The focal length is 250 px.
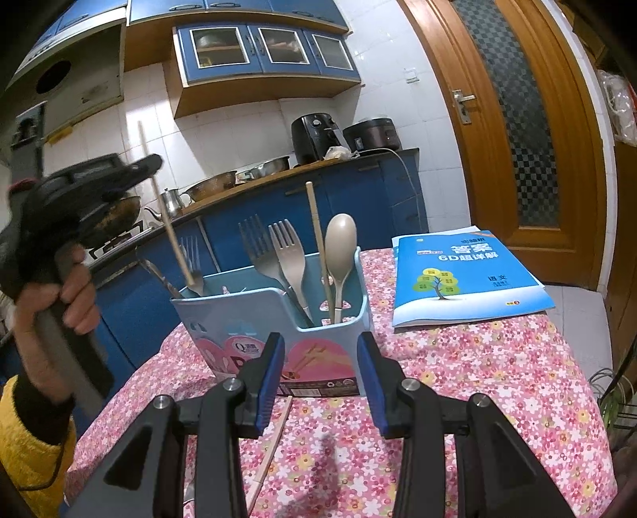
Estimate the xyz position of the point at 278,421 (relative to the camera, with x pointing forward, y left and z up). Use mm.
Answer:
(181, 35, -123)

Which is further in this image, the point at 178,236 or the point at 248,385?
the point at 178,236

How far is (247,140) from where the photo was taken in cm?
112.7

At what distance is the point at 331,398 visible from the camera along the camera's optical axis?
196mm

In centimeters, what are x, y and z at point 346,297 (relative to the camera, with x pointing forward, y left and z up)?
(21.6, -2.5, -1.7)

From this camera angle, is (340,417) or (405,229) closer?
(340,417)

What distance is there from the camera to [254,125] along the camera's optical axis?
3.724ft

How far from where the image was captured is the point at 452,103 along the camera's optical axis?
2.818ft

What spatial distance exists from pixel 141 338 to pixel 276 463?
0.607 m

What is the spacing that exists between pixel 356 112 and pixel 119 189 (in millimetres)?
1644

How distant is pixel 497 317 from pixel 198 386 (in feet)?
1.124

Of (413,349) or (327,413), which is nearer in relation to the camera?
(327,413)

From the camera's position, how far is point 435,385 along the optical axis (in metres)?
0.181

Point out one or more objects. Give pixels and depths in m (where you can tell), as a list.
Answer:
- chopstick (317, 238): 0.203 m
- spoon (340, 239): 0.195 m
- light blue utensil holder (280, 328)
- floral tablecloth (478, 379): 0.162 m
- fork (190, 255)
- blue book (466, 279): 0.273 m

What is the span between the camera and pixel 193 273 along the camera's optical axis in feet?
0.803

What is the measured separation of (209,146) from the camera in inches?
39.66

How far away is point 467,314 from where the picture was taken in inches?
8.51

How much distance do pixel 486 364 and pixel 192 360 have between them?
381mm
